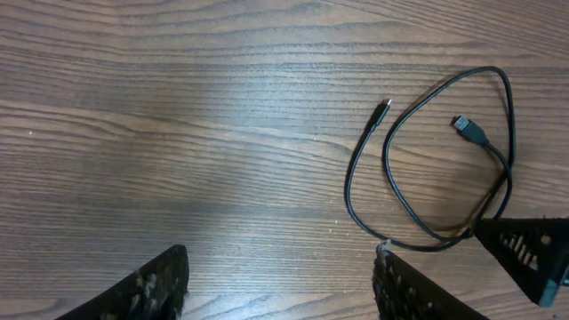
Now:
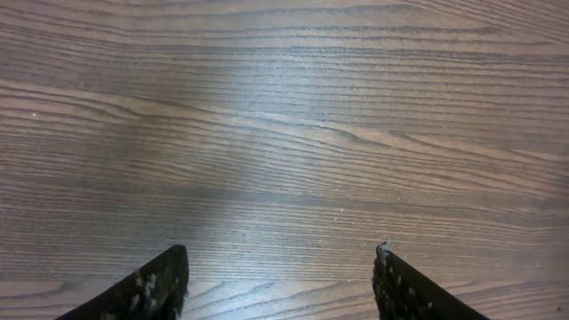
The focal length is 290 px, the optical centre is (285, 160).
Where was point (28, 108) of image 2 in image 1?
[24, 126]
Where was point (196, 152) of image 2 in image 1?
[191, 167]
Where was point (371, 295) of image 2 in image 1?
[367, 306]
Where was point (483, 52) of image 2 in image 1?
[469, 65]
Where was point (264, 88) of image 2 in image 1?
[257, 103]
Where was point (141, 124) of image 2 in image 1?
[137, 140]
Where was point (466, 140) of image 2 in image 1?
[456, 150]
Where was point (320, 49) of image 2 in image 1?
[311, 65]
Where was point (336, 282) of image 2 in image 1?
[332, 293]
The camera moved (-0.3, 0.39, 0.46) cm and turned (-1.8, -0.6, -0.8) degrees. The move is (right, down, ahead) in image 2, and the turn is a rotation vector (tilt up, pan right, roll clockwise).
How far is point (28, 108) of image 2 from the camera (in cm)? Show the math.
Same point in image 1: (24, 126)
Lens distortion: small
Without the rotation = (24, 126) rotated by (1.8, 0.6, 0.8) degrees = (29, 113)
Disparity in y = 113 − 108 = 5 px, too small to triangulate
Depth ≈ 21.8 cm
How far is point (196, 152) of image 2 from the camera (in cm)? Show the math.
Same point in image 1: (191, 167)
Lens distortion: small
Without the rotation = (191, 167) rotated by (1.8, 0.6, 0.8) degrees = (194, 157)
Disparity in y = 157 − 152 = 5 px, too small to triangulate
Depth ≈ 25.1 cm
